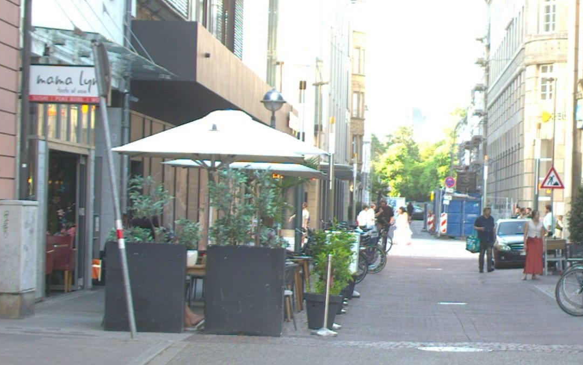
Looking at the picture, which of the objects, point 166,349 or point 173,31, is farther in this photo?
point 173,31

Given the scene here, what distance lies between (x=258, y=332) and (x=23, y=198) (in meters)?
3.95

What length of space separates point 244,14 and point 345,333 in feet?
91.0

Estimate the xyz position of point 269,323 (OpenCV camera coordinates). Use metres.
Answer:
(-0.25, 1.58, 20.71)

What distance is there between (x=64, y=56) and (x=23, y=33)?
2.86m

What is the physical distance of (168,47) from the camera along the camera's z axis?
105ft

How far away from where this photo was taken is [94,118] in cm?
2812

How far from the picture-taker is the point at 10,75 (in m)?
22.2

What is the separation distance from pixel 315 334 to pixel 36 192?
4186 millimetres

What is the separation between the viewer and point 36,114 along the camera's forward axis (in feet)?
77.0

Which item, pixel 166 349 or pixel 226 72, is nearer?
pixel 166 349

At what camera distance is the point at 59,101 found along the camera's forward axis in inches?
928

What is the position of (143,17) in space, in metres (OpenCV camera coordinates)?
(-2.56, -2.83, 32.06)

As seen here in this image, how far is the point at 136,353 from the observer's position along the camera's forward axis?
1807cm

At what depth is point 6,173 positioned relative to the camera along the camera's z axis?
21915 millimetres

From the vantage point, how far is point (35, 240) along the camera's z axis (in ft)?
72.9

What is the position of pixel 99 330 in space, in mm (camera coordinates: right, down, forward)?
(-2161, 1654, 20731)

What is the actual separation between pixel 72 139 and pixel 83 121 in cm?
94

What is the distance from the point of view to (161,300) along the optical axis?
20757 mm

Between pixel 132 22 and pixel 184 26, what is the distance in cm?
150

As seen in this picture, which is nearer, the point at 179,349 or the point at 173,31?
the point at 179,349
